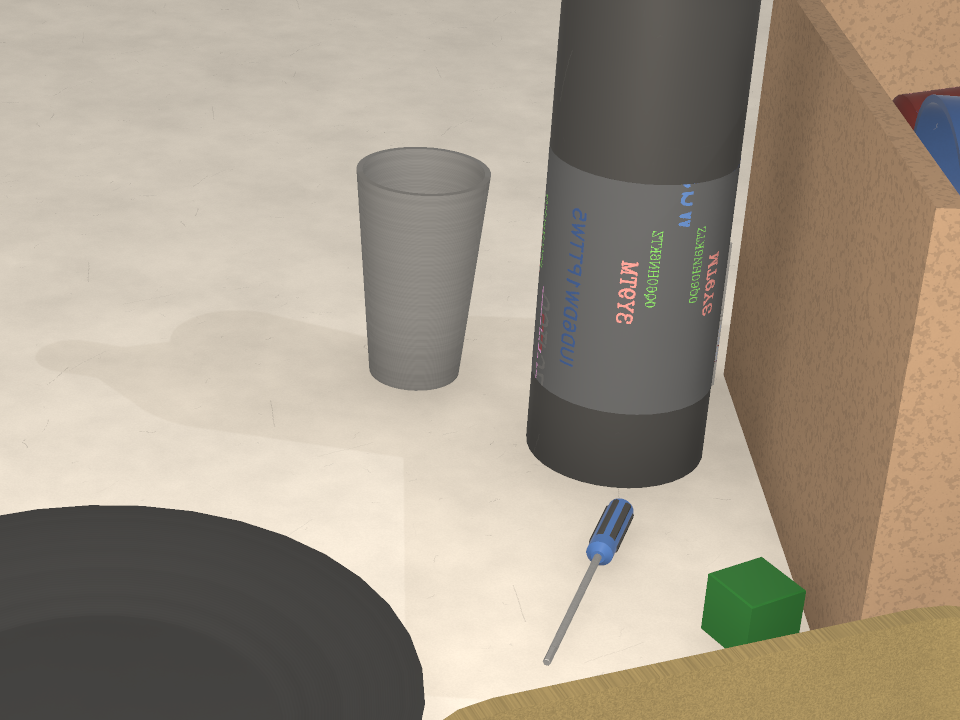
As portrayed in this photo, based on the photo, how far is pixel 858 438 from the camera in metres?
0.733

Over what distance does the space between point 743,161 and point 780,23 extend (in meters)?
0.408

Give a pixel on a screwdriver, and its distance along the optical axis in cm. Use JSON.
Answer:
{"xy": [598, 555], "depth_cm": 82.7}

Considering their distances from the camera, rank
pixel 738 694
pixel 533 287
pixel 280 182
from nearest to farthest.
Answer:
pixel 738 694 < pixel 533 287 < pixel 280 182

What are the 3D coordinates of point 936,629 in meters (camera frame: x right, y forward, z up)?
(0.163, 0.673, -0.096)

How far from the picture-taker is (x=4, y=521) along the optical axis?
31.27 inches

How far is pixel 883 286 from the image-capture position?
2.312 feet

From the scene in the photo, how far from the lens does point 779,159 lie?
89.0cm

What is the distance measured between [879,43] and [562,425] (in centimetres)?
24.3

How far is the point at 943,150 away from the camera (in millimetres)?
763

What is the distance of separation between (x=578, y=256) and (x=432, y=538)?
0.471ft

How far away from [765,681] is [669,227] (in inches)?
9.92

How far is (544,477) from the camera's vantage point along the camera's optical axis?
90.1 cm

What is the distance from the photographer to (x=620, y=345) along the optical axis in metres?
0.862

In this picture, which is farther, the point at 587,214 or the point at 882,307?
the point at 587,214

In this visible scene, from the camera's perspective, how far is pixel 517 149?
1.299 meters

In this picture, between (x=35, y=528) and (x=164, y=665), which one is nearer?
(x=164, y=665)

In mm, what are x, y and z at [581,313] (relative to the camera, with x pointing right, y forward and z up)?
(47, 863, 21)
